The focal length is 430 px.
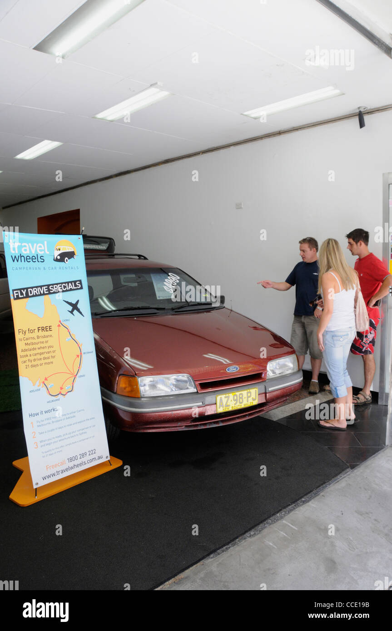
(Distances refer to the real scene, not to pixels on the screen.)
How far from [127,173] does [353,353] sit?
5763mm

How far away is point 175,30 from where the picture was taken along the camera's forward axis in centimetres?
321

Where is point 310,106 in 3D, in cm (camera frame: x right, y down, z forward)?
(127, -232, 475)

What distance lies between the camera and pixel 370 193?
472 centimetres

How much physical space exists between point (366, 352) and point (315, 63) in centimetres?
278

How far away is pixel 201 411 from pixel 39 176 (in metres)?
7.77

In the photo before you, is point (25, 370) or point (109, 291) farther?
point (109, 291)

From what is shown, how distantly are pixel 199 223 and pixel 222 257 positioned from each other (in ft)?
2.53

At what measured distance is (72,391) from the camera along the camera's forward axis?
279cm

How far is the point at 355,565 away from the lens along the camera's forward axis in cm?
210

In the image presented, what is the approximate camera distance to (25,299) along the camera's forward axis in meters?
2.56

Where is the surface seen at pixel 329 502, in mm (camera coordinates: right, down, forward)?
(821, 1146, 2613)

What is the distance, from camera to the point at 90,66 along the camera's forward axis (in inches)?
150

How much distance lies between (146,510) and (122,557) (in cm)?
41

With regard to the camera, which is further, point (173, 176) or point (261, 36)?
point (173, 176)

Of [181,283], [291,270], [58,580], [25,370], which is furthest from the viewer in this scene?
[291,270]

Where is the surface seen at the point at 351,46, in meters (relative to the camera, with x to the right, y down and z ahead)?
(1.25, -2.18, 3.44)

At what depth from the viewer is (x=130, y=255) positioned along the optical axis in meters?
4.98

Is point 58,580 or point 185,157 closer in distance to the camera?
point 58,580

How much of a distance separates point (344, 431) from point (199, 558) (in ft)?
6.85

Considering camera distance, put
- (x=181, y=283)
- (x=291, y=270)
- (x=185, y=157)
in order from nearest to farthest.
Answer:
1. (x=181, y=283)
2. (x=291, y=270)
3. (x=185, y=157)

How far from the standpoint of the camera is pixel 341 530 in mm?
2365

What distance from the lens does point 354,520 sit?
2.46 m
